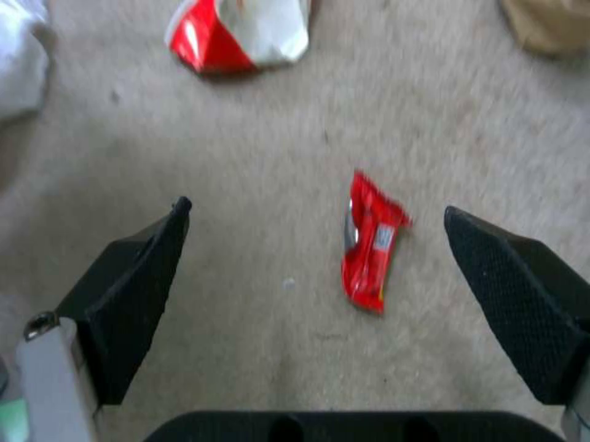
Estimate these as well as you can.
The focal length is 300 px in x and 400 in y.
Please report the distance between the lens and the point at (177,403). roughly 17.0 cm
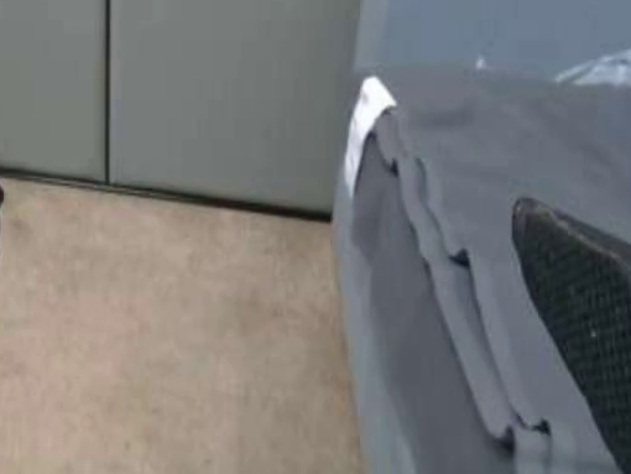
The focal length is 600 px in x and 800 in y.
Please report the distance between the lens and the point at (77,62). roughly 92.3 cm
